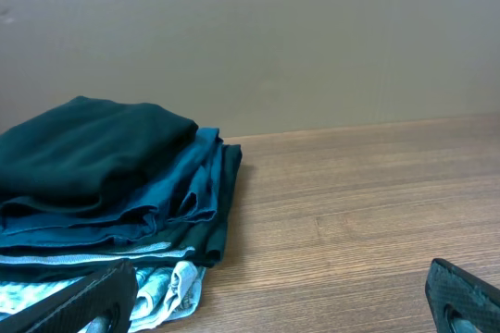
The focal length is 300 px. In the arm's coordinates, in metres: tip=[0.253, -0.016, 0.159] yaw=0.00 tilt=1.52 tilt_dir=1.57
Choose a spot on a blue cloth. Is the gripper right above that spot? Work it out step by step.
Blue cloth: at (187, 183)
Spot straight below the gripper: below the picture
Gap right in the picture ≈ -0.108 m
Gap up in the picture ≈ 0.211 m
Picture right, in the arm's axes = (cos(yaw), sin(yaw)) = (cos(0.00), sin(0.00)) = (1.000, 0.000)
Picture up, in the arm's axes = (-sin(yaw), cos(yaw)) = (0.000, 1.000)
Move = gap right * picture right + gap up * picture up = -0.108 * (1.000, 0.000) + 0.211 * (0.000, 1.000) = (-0.108, 0.211) m
Goal = tip + move = (0.253, -0.016) + (-0.108, 0.211) = (0.145, 0.195) m
Length of the move = sqrt((-0.108)^2 + 0.211^2) = 0.237 m
Lined up (within 0.02 m)? 0.237 >= 0.02, so no
